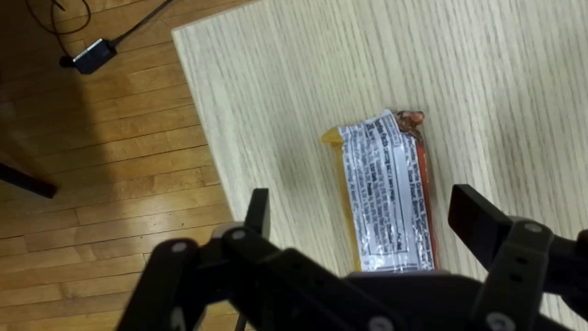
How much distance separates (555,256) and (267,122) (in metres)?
0.133

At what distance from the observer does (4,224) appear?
3.466 feet

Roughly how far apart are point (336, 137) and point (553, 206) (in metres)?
0.118

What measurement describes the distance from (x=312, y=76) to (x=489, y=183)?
0.107 meters

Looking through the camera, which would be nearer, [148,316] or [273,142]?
[148,316]

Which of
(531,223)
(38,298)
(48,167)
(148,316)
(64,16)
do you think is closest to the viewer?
(148,316)

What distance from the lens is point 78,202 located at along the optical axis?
101.8 centimetres

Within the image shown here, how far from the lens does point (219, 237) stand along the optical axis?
119mm

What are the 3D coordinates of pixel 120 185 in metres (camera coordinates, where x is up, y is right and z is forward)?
(-0.071, -0.524, 0.993)

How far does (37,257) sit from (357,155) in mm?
1288

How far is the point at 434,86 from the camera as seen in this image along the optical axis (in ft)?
0.552

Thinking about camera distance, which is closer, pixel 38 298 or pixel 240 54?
pixel 240 54

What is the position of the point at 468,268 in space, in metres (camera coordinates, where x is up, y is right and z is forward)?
(-0.058, 0.094, 0.183)

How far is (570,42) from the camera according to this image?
0.519 ft

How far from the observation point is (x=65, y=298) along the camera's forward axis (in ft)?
3.568

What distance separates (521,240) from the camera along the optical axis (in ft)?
0.334

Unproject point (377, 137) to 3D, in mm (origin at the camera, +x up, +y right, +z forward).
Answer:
(11, 37, 155)

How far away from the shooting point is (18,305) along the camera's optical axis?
1.109m

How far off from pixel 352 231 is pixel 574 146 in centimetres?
11.8

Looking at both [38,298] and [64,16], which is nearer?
[64,16]

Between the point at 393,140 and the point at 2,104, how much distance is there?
1.242 metres

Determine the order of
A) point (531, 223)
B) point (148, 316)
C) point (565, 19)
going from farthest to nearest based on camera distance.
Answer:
point (565, 19) → point (531, 223) → point (148, 316)

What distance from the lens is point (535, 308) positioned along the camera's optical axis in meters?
0.072
